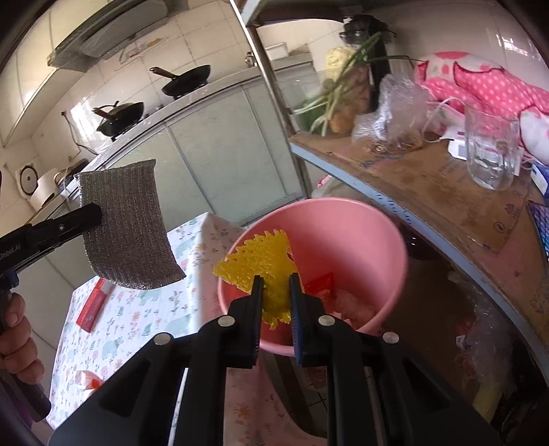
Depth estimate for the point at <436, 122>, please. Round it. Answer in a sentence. The depth is 0.23 m.
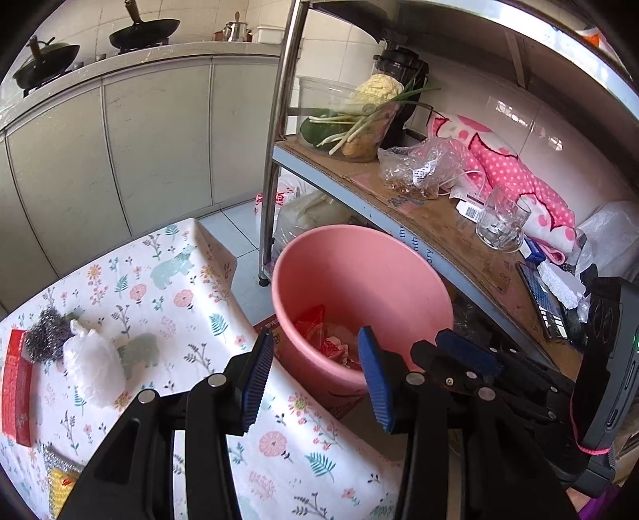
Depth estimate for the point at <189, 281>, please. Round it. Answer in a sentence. The depth is 0.25 m.
